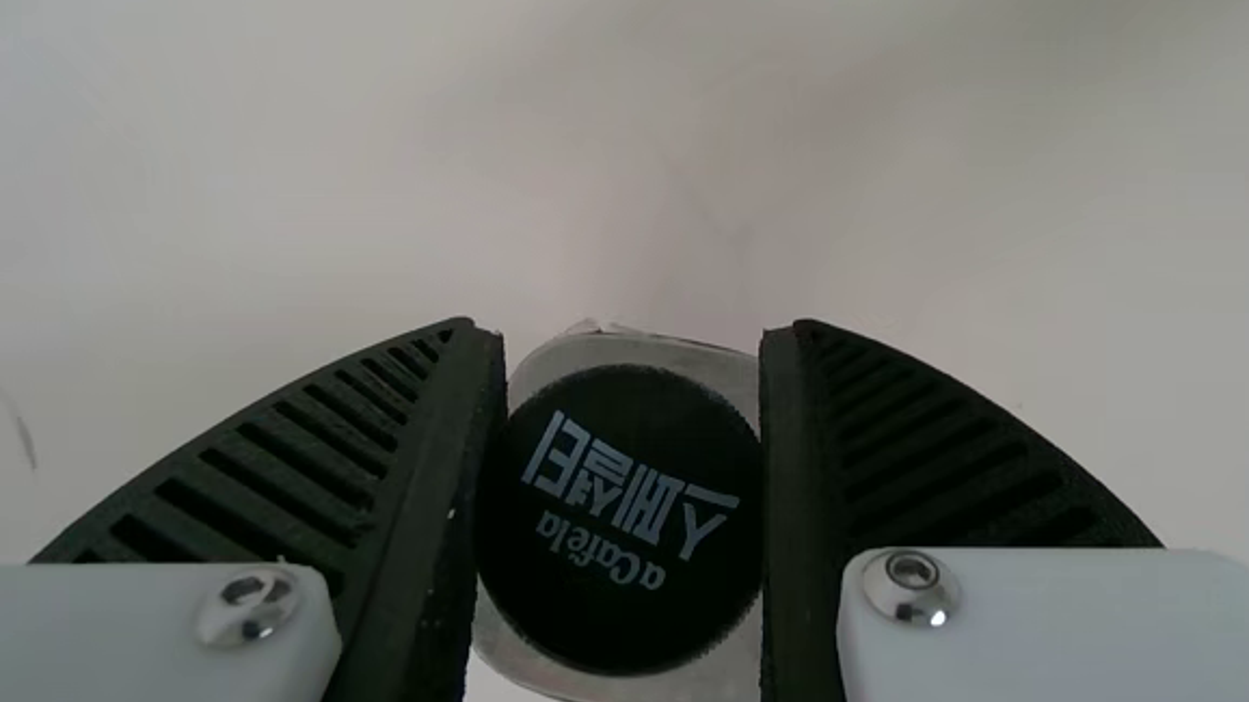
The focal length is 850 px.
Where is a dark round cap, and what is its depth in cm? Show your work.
Location: (621, 478)
Opposite edges: (619, 366), (619, 675)
Size in pixels = 675 - 366 = 309 px
True size: about 3.8 cm
Distance from the camera = focal length * true size / size in pixels = 850 * 3.8 / 309 = 10.5 cm
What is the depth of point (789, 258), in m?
0.309
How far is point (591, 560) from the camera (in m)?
0.105
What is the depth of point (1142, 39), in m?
0.350
